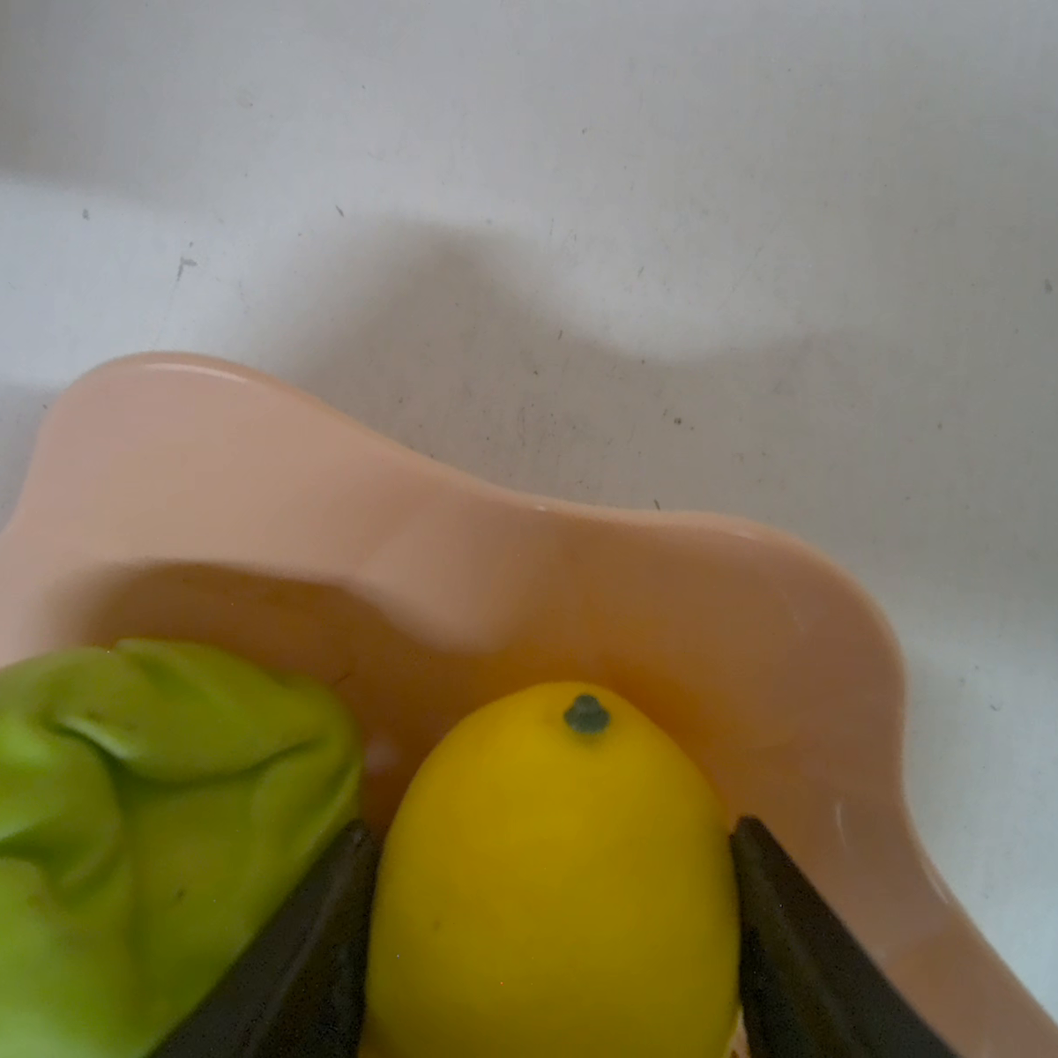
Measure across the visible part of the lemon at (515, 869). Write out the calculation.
Physical span: about 5.0 cm
Edges: (379, 869), (733, 869)
Span in pixels = 733 - 379 = 354 px
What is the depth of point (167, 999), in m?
0.07
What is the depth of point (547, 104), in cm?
14.9
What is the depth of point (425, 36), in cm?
15.0
